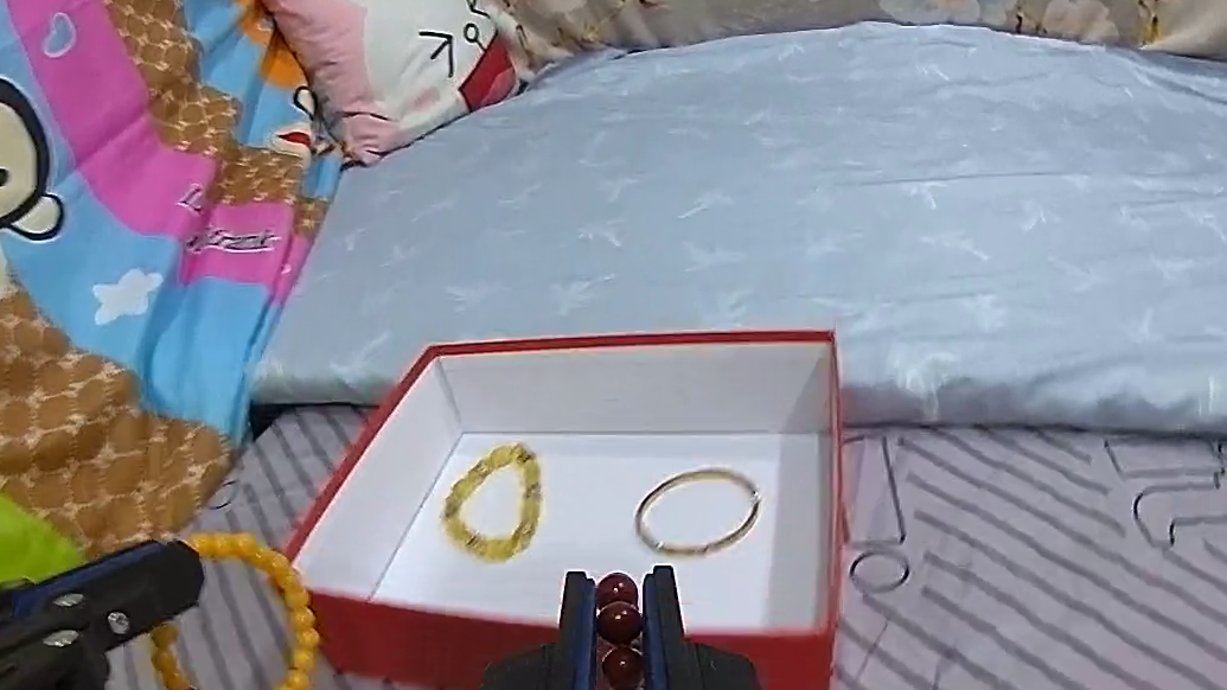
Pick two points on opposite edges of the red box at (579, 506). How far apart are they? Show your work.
Actual size ≈ 25.0 cm
Edge pixels: (327, 484), (840, 529)
Apparent size = √((840 − 327)² + (529 − 484)²) = 515 px
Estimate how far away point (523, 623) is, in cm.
24.7
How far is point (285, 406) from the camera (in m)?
0.521
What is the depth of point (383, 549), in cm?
36.9
